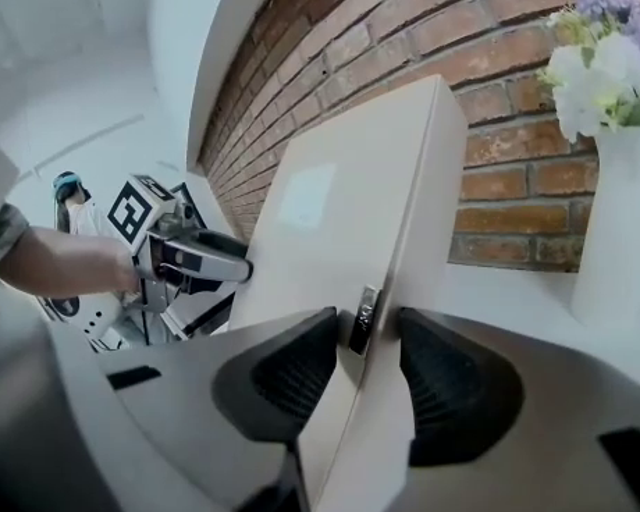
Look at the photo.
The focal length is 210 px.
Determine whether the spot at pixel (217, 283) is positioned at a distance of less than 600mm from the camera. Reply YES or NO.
YES.
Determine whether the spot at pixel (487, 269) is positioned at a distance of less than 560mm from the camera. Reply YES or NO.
YES.
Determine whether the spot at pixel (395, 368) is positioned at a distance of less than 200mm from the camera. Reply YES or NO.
YES.
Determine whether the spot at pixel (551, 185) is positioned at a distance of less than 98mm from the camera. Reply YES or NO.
NO.
